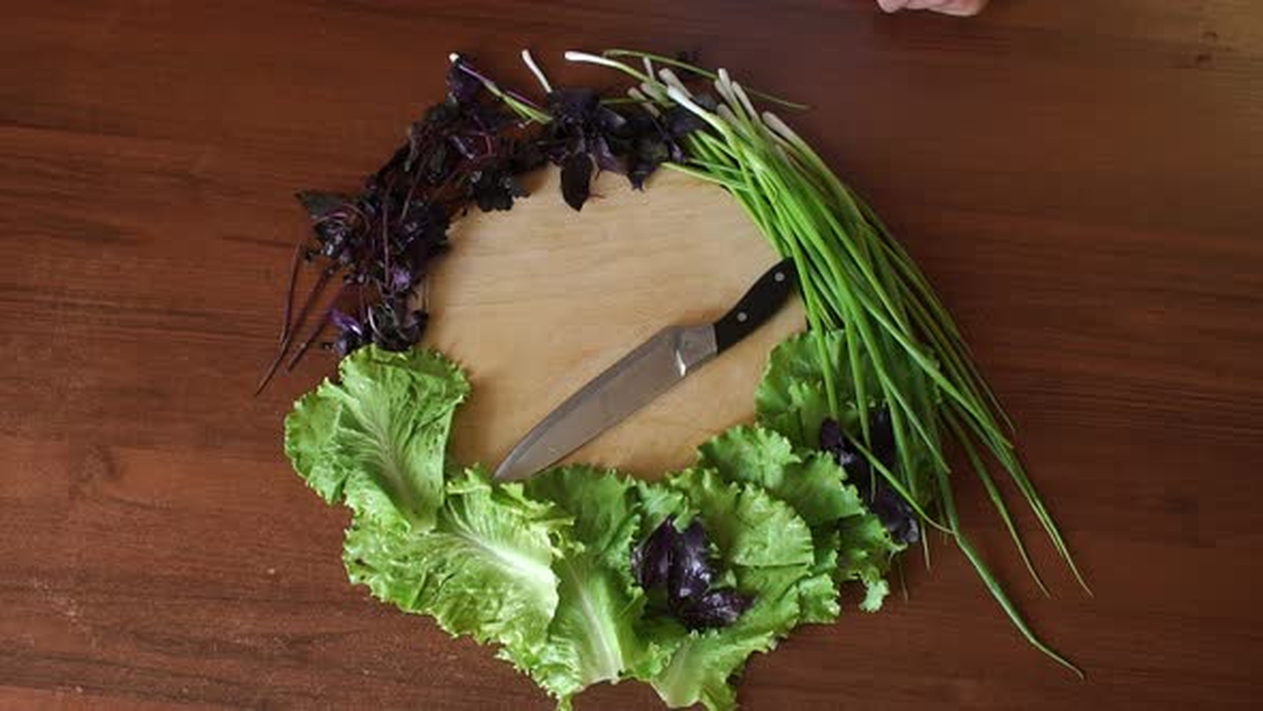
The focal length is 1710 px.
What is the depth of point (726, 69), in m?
1.334
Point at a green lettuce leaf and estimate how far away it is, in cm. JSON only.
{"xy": [469, 562], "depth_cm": 117.8}
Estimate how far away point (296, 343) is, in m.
1.252
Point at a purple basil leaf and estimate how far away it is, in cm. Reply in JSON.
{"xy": [683, 577], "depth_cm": 114.3}
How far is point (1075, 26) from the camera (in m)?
1.357
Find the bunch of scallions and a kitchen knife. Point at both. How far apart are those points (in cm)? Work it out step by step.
Bunch of scallions: pixel (848, 298), depth: about 120.4 cm
Kitchen knife: pixel (645, 375), depth: about 121.6 cm
Difference in the image plane: about 15.3 cm
Depth difference = 121.6 - 120.4 = 1.2 cm
Total distance = sqrt(difference in the image plane^2 + depth difference^2) = sqrt(15.3^2 + 1.2^2) = 15.3 cm
